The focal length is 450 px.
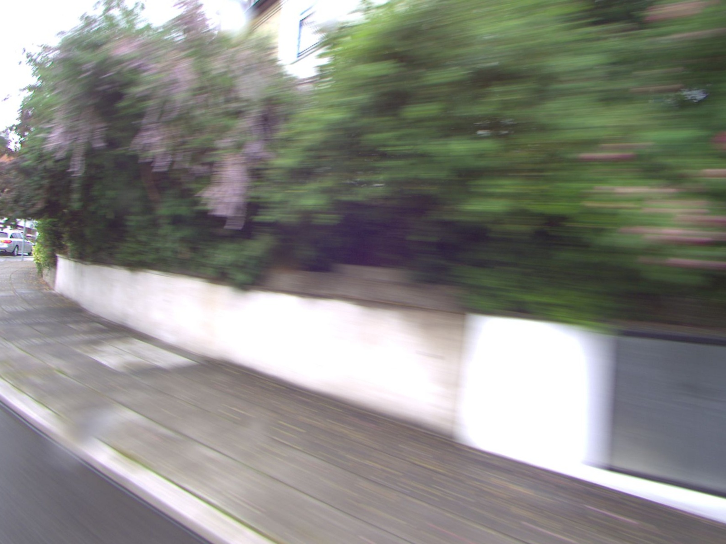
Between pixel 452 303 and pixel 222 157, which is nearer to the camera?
pixel 452 303

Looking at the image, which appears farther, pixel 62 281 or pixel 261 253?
pixel 62 281

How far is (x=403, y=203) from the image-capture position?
4307 millimetres

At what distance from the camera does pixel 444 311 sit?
15.4 ft

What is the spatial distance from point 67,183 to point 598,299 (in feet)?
26.2

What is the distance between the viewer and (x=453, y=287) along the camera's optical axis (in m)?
4.56

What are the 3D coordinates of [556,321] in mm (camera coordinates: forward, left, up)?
(3950, -1675, -418)

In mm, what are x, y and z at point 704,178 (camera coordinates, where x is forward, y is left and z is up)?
(3170, -2327, 614)

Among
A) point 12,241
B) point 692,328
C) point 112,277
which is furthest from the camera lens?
point 12,241

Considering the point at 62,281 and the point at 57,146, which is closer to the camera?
the point at 57,146

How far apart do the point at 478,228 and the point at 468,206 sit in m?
0.29

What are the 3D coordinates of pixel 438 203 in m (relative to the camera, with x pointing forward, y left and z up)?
(4.42, -0.73, 0.64)

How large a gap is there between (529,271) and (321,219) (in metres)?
2.13

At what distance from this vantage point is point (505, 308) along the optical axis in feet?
14.0

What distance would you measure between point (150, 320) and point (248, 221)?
2.74 m

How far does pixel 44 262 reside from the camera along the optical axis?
11.5 metres

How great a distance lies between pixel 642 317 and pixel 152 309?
673 cm

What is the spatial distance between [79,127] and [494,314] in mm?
5476

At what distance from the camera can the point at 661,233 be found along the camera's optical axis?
9.61 feet

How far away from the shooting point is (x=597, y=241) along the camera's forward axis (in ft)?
12.1

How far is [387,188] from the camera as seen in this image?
4138mm

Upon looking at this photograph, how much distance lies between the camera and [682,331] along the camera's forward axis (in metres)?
3.59

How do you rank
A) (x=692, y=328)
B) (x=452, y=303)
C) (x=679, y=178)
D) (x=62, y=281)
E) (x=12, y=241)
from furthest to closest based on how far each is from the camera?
(x=12, y=241) → (x=62, y=281) → (x=452, y=303) → (x=692, y=328) → (x=679, y=178)
